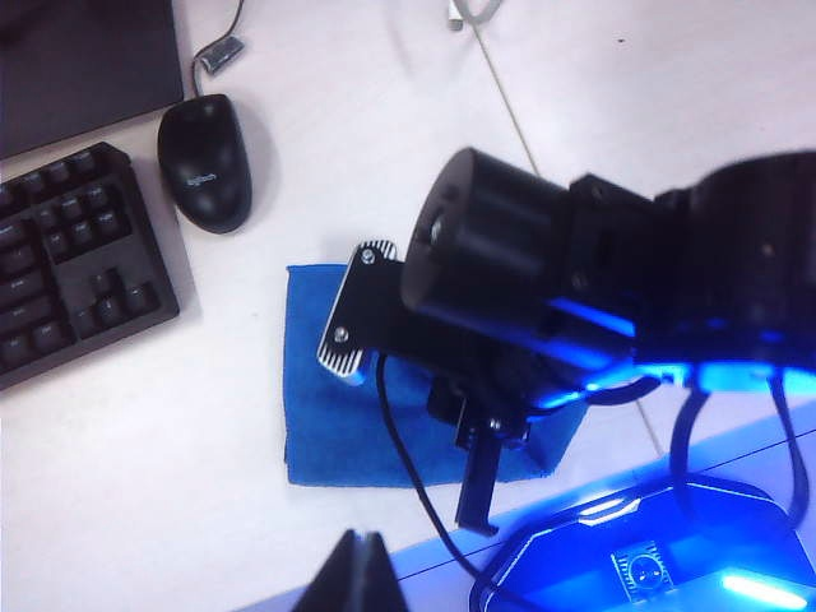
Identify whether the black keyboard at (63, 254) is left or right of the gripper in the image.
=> From the hand's current position, the black keyboard at (63, 254) is to the left.
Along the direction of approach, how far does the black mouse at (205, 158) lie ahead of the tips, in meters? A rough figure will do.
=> In the pointing direction, the distance still to close between the jaws and the black mouse at (205, 158) is 0.35 meters.
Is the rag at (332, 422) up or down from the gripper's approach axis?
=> To aim directly at the rag at (332, 422), the end effector must shift, in its own frame, down.
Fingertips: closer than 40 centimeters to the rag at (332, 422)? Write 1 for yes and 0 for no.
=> 1
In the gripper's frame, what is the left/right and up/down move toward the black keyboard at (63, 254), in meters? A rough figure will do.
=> The sideways and vertical offset from the gripper's axis to the black keyboard at (63, 254) is 0.24 meters to the left and 0.08 meters down.
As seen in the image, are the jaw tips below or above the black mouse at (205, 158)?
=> In the image, the jaw tips are below the black mouse at (205, 158).
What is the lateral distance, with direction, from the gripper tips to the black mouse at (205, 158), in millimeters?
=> To line the gripper up with the black mouse at (205, 158), it needs to move 145 millimeters to the left.
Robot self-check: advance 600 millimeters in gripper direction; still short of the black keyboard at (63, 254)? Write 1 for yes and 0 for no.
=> 0
